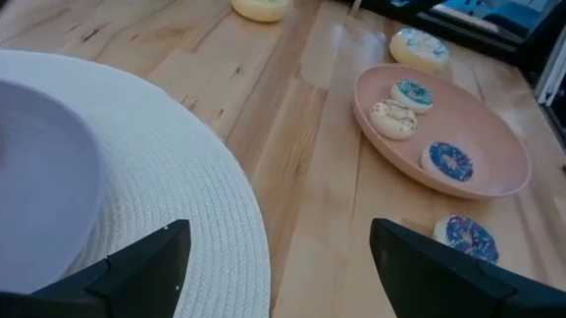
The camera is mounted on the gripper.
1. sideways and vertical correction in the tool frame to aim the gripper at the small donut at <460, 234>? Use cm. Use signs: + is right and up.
(15.1, -6.9)
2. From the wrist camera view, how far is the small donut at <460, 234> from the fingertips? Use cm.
20.7
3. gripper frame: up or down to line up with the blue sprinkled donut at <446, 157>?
down
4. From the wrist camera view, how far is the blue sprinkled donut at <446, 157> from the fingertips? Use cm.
25.8
